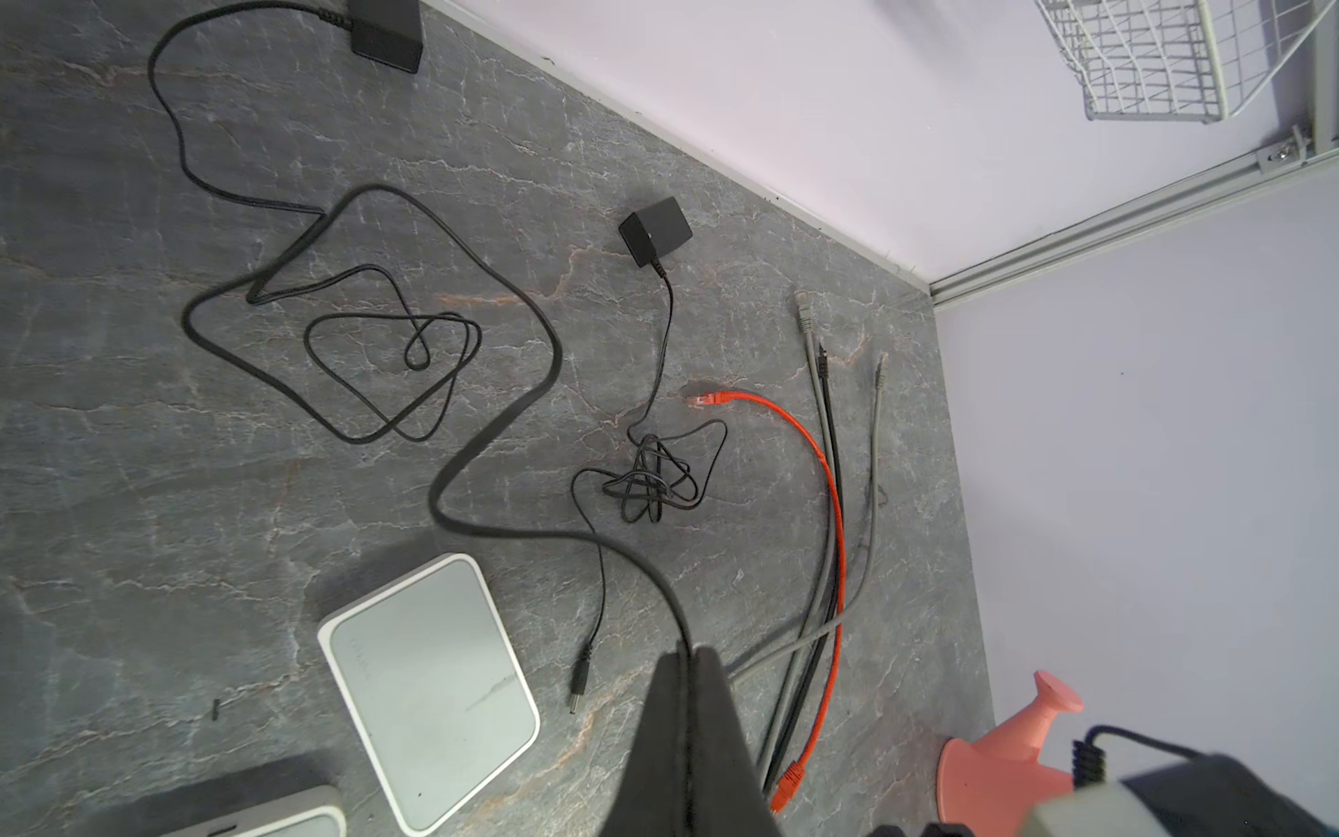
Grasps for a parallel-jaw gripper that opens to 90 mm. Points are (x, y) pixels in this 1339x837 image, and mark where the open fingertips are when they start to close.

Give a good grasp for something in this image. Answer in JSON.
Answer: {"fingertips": [[630, 204], [678, 279]]}

